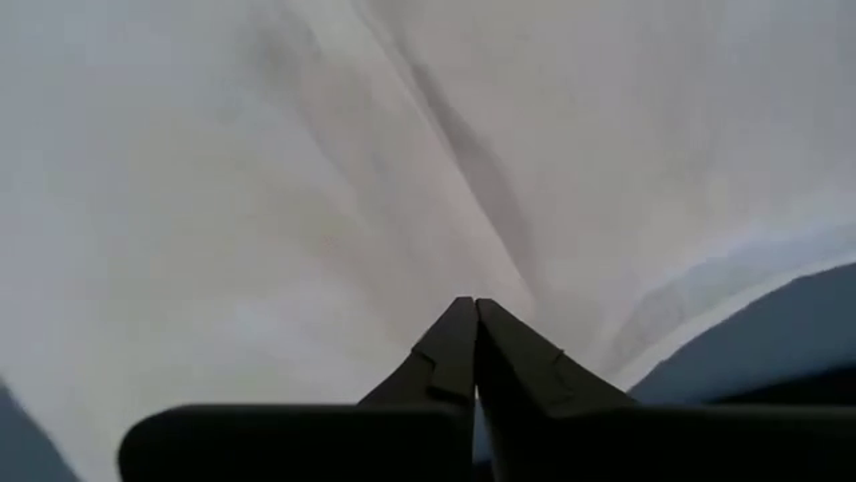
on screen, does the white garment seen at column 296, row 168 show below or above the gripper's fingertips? above
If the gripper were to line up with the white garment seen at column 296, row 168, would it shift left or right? left
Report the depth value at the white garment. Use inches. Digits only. 6
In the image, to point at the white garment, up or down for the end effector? up
